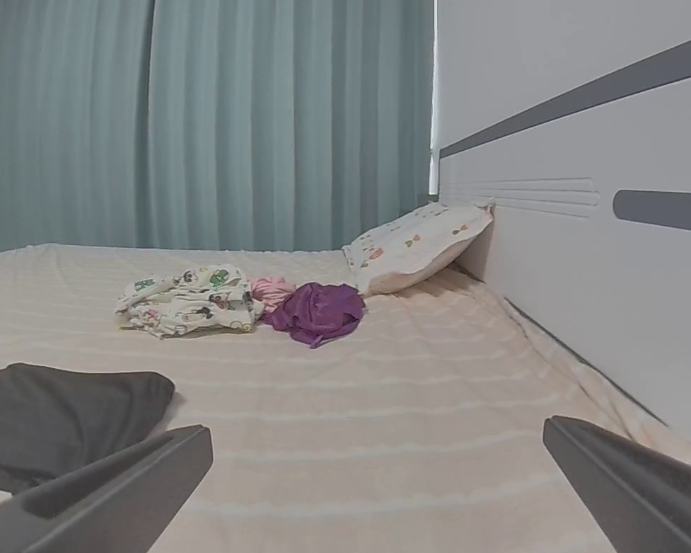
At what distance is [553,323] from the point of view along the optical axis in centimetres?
60.0

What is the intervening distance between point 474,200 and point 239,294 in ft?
2.377

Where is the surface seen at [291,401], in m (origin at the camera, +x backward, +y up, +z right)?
(-0.478, -0.167, -0.072)

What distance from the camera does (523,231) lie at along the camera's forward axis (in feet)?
2.377

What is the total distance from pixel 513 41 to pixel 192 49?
5.633 feet

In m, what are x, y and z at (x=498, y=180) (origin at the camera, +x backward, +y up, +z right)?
(-0.870, 0.244, 0.392)

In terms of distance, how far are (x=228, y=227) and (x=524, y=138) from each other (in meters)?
1.613

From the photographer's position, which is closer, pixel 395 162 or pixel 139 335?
pixel 139 335

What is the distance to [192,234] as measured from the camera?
1951 millimetres

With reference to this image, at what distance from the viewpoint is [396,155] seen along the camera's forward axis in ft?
6.053

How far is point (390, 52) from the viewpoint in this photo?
1696 millimetres

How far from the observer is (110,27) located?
1641mm

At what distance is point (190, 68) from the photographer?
1721 mm

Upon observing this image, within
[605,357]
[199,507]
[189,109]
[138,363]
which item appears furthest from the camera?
[189,109]

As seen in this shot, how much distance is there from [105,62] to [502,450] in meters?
2.497

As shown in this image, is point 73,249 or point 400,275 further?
point 73,249

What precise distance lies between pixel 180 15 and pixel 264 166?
1.005 meters

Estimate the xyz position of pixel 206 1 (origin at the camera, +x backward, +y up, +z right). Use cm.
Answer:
(-162.4, 149.1, -79.4)

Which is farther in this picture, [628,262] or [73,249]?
[73,249]

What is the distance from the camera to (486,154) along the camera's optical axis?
3.096ft

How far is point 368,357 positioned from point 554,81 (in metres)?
0.602

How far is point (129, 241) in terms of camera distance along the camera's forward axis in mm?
1928

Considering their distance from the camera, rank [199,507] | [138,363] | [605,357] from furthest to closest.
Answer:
[138,363]
[605,357]
[199,507]
